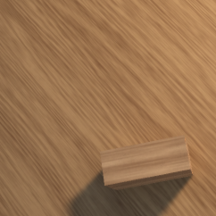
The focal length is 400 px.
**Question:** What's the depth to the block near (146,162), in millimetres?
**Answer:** Approximately 262 mm.

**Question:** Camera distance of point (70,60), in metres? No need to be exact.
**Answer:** Its depth is about 0.34 m.

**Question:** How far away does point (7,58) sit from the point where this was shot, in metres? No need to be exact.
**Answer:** Somewhere near 0.35 m.

